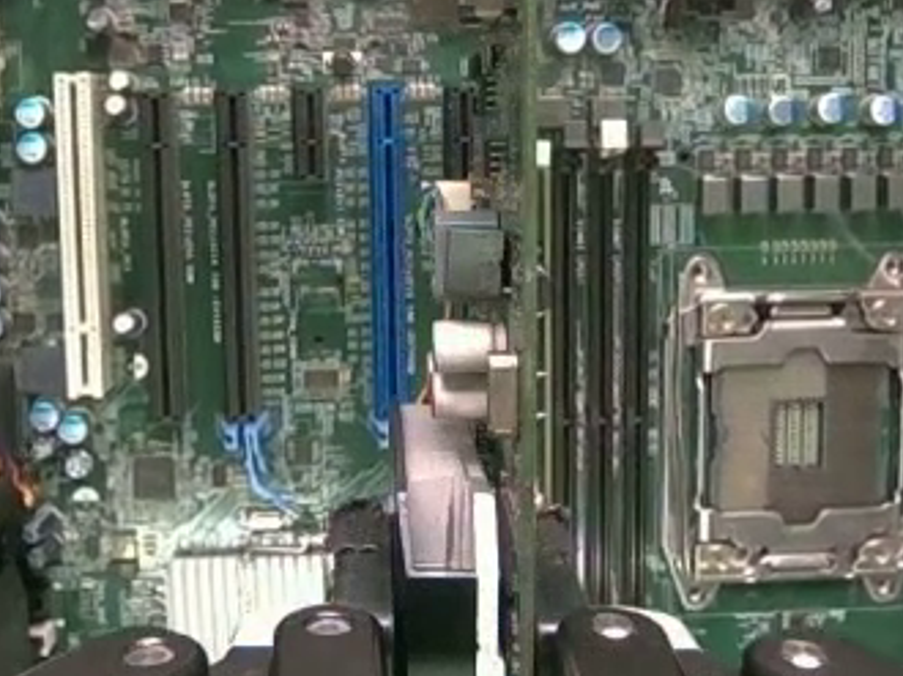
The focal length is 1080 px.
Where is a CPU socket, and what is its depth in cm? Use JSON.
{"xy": [792, 390], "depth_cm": 30.2}
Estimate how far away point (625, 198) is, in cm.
29.5
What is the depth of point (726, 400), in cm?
30.2
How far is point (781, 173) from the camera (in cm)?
29.7
